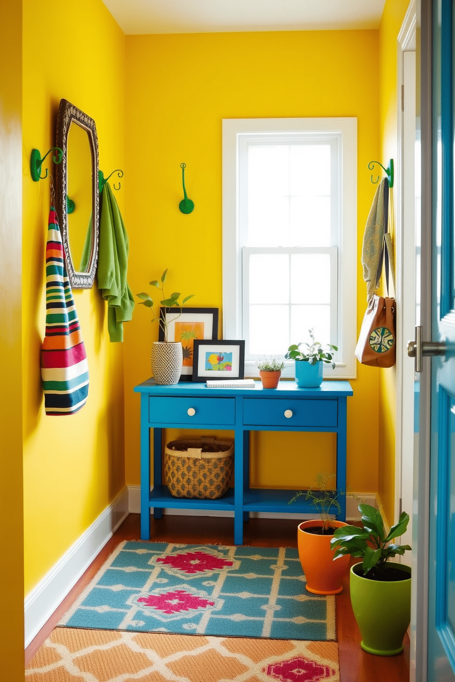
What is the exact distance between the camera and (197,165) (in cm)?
346

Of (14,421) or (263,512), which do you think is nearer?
(14,421)

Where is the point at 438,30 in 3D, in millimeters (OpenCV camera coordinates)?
(479, -704, 1450)

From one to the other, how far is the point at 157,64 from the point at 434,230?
2.46m

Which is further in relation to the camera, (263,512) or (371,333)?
(263,512)

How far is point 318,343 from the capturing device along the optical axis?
124 inches

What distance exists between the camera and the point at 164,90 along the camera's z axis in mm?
3459

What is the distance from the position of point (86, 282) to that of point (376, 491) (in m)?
1.93

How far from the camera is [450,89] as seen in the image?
140 cm

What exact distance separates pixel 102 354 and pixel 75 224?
781 mm

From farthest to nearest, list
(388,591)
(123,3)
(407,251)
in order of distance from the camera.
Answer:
(123,3) → (407,251) → (388,591)

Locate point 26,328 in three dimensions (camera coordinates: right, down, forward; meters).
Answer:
(-0.68, -0.04, 2.15)

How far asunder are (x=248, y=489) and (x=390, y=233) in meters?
1.53

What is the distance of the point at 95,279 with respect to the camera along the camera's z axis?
9.68 feet

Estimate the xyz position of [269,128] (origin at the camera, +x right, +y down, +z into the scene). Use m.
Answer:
(0.22, -1.13, 3.39)

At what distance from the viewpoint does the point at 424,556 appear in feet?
5.10

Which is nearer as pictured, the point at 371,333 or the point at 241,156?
the point at 371,333

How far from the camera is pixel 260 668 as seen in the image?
80.4 inches

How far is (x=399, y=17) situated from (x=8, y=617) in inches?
102

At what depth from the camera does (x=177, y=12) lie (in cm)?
319

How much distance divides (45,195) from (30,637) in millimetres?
1548

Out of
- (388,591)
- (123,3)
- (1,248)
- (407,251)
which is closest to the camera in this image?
(1,248)

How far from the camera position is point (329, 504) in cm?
317
